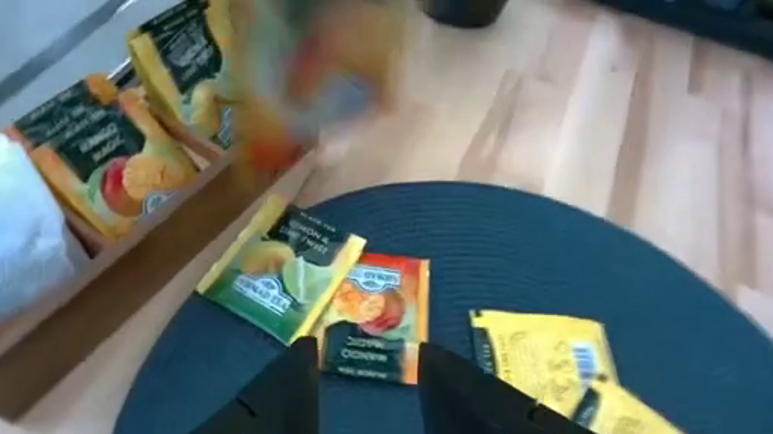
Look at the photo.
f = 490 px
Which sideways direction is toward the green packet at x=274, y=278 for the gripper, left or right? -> Left
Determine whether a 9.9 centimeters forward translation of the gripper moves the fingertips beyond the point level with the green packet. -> No
